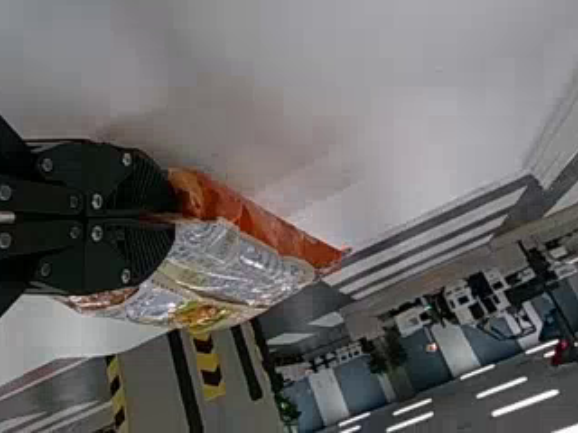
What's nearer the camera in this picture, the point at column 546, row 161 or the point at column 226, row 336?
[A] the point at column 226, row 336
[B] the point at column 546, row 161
[B]
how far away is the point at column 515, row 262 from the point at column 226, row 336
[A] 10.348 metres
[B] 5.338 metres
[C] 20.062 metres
[B]
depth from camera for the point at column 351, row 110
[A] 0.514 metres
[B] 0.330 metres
[B]
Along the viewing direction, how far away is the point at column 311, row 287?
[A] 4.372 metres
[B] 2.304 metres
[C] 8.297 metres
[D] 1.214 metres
[A]
